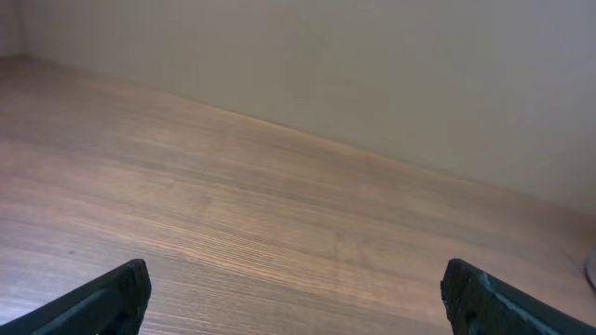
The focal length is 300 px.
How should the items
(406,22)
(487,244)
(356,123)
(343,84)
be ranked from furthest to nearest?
(356,123) → (343,84) → (406,22) → (487,244)

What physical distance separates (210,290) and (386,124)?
1.558 ft

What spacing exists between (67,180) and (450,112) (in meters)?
0.630

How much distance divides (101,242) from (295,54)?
17.16 inches

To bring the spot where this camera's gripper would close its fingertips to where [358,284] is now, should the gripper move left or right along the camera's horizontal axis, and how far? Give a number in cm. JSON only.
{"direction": "right", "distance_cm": 6.7}

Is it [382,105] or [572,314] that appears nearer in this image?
[572,314]

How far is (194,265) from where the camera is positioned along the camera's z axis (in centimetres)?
29.3

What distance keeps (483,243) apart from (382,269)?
0.215m

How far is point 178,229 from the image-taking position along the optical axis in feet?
1.069

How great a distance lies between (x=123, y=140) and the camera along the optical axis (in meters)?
0.434

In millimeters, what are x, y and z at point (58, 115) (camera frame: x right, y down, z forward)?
(-355, -78, 442)

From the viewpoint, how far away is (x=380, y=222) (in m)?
0.436

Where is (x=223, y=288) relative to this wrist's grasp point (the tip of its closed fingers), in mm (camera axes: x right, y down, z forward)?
(-69, 78, 186)

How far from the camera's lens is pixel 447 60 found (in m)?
0.548

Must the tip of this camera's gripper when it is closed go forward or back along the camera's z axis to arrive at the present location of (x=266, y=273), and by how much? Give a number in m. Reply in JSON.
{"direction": "forward", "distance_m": 0.213}

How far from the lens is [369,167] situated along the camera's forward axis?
582mm

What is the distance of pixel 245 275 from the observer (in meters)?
0.298

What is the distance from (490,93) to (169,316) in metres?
0.631

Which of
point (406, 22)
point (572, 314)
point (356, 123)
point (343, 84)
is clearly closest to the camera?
point (572, 314)

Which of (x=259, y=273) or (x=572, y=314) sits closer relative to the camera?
(x=259, y=273)

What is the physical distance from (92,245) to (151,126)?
257 mm

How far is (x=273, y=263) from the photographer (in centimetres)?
32.1

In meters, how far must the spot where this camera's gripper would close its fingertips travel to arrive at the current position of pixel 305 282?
0.232

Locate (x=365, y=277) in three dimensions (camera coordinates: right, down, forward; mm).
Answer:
(75, 124, 340)

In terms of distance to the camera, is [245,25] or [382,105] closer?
[245,25]

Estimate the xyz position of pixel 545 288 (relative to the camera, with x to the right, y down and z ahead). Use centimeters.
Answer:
(33.8, 16.4, 41.0)

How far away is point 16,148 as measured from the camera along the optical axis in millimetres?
360
